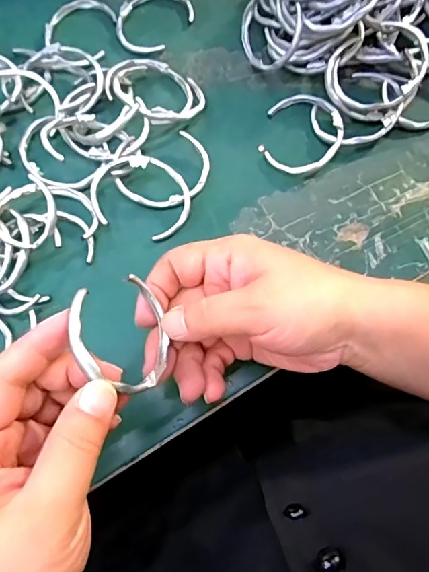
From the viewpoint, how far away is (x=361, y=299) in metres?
0.235

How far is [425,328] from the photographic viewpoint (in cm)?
24.0

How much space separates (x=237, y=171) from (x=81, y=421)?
0.713ft

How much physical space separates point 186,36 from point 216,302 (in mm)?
256

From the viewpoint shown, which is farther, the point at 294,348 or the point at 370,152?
the point at 370,152

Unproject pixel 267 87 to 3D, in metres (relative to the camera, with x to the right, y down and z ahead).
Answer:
(0.041, -0.154, 0.359)

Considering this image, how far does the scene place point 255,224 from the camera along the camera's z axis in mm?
323

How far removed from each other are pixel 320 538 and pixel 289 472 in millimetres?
78

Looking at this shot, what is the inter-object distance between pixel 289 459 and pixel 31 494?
0.176 metres

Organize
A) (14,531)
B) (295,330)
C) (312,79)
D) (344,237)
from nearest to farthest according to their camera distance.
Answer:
(14,531), (295,330), (344,237), (312,79)

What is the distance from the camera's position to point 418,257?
31.3cm

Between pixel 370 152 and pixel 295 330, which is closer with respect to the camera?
pixel 295 330

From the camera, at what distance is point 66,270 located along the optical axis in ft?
1.036

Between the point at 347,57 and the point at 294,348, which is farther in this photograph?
the point at 347,57

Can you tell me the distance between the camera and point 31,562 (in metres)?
0.166

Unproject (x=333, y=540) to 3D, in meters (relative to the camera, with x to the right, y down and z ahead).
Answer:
(0.049, 0.104, 0.194)

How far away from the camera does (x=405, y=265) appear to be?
31.2cm

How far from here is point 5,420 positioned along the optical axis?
18.3cm

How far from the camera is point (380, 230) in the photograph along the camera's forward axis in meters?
0.319

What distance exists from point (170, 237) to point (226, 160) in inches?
2.89

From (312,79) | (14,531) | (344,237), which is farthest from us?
(312,79)

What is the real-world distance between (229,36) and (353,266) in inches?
8.43

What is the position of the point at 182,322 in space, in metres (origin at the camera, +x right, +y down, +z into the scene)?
(-0.017, 0.019, 0.239)
